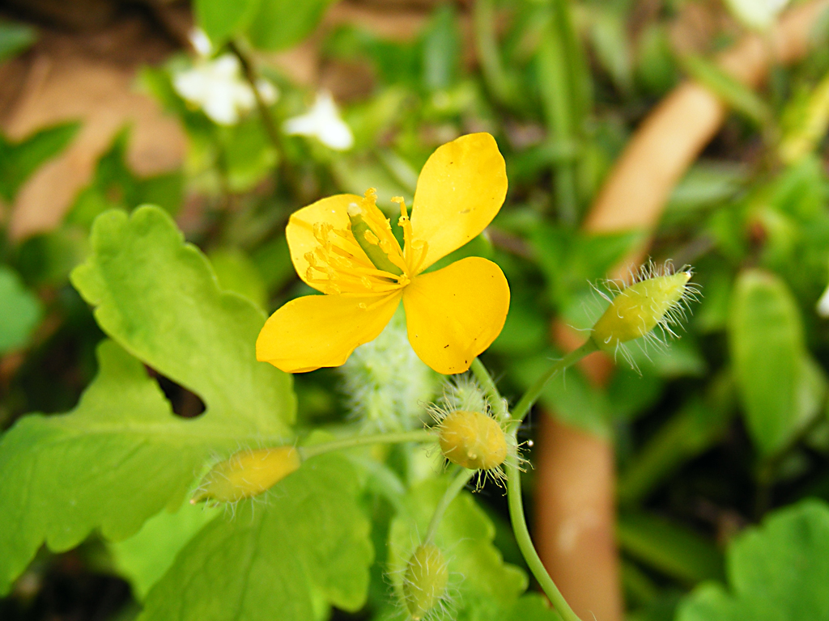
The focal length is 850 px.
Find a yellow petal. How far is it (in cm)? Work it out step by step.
Location: (322, 330)
Edges: (256, 351), (399, 302)
Apparent size = √((399 - 256)² + (351 - 302)²) = 151 px
Actual size ≈ 1.1 cm
Distance from the camera = focal length · actual size / apparent size = 850 · 1.1 / 151 = 6.2 cm
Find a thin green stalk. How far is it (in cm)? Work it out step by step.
Location: (366, 441)
Edges: (299, 450), (434, 434)
Apparent size = √((434 - 299)² + (450 - 434)²) = 136 px
Actual size ≈ 1.0 cm
Distance from the camera = focal length · actual size / apparent size = 850 · 1.0 / 136 = 6.2 cm
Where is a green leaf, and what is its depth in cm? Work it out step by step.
Location: (180, 318)
Edges: (95, 221), (288, 433)
Apparent size = √((288 - 95)² + (433 - 221)²) = 287 px
Actual size ≈ 2.5 cm
Distance from the camera = focal length · actual size / apparent size = 850 · 2.5 / 287 = 7.4 cm
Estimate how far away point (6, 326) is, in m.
0.106
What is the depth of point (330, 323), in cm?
6.5
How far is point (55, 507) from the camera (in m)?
0.067
